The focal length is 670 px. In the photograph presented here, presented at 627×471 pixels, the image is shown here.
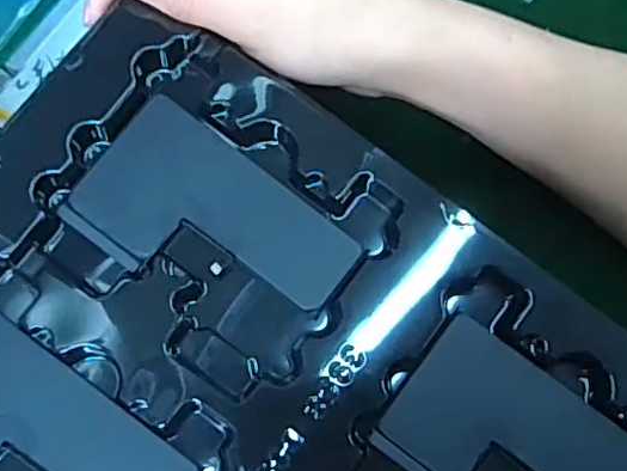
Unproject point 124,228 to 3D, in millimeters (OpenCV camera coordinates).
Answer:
(-68, -1, 242)

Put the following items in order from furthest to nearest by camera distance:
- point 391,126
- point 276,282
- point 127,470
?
point 391,126 > point 276,282 > point 127,470

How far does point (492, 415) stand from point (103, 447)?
13.8 centimetres

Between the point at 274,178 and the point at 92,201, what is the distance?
0.216 feet

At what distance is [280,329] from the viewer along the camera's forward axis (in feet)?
0.786

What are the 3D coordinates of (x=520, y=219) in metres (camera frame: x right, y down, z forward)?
(0.102, -0.006, 0.338)

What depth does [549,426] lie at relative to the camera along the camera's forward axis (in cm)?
23.5

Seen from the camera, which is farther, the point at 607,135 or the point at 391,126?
the point at 391,126

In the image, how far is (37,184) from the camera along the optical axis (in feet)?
0.776

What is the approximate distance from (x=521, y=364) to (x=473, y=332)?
0.020 m

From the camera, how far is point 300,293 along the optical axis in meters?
0.242

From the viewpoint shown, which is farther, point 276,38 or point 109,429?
point 276,38

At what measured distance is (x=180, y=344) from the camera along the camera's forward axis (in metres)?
0.232

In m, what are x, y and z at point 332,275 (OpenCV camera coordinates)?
(0.007, 0.016, 0.245)

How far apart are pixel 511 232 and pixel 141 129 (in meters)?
0.187

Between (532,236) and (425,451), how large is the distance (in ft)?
0.475

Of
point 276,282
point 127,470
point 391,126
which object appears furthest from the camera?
point 391,126

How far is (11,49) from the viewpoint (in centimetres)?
31.8

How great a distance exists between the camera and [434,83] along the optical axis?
0.264 metres

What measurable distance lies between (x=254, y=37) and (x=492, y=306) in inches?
5.10

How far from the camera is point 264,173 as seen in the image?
0.252m

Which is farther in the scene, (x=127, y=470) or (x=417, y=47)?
(x=417, y=47)

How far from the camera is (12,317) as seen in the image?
0.227m
